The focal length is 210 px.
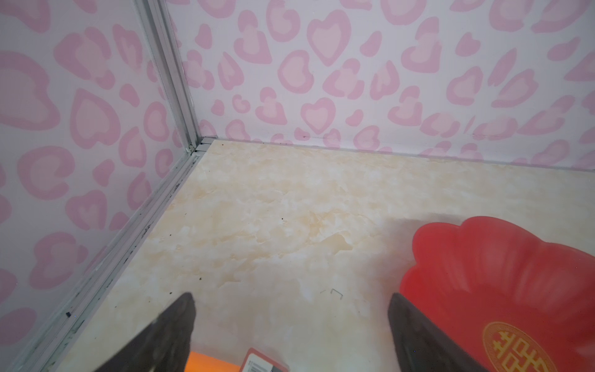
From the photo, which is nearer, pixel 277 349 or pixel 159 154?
pixel 277 349

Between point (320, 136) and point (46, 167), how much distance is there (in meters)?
0.43

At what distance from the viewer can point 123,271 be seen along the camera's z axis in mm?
261

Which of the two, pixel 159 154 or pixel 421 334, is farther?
pixel 159 154

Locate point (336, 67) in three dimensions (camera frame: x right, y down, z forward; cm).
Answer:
(8.7, -20.5, 38.8)

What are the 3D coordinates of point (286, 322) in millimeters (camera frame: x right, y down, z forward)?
(-4, 135, 221)

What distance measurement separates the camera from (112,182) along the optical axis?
1.077 feet

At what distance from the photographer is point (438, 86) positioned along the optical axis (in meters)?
0.39

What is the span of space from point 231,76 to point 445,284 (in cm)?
46.6

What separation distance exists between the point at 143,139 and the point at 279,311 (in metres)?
0.36

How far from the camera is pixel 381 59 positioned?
0.37 metres

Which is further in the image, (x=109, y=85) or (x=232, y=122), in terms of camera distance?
(x=232, y=122)

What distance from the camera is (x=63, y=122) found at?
0.26m

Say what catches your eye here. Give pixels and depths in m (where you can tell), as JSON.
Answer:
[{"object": "bowl", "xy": [482, 257], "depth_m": 0.250}, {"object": "labelled pack", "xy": [267, 362]}]

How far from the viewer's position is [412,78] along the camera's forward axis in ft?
1.26

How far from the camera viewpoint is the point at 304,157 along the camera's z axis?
0.43 m

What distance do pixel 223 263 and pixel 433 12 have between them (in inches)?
18.43

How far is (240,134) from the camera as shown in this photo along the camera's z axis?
49.7 centimetres
